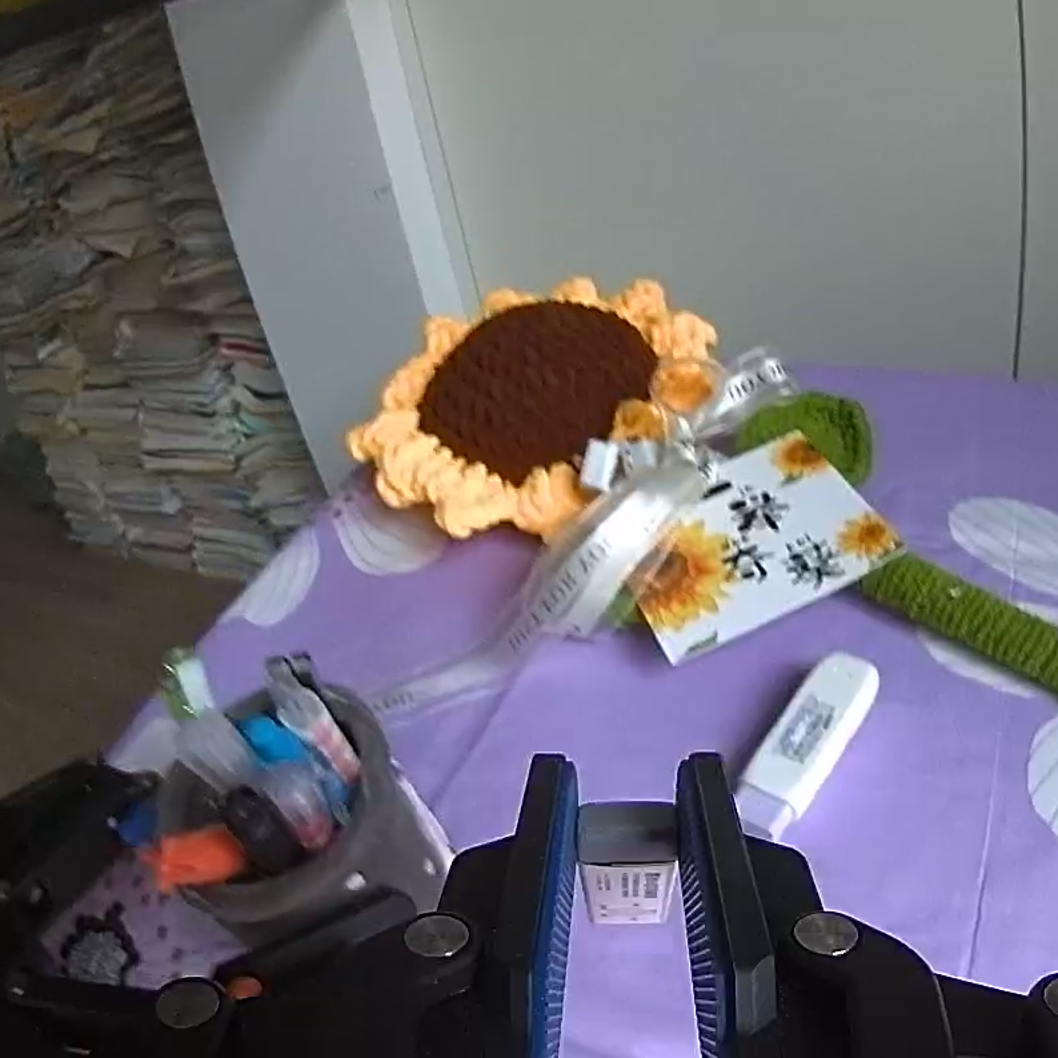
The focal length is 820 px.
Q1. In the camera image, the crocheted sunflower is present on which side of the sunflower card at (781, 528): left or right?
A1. Left.

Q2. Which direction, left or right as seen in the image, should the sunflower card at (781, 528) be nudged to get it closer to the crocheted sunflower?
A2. Left.

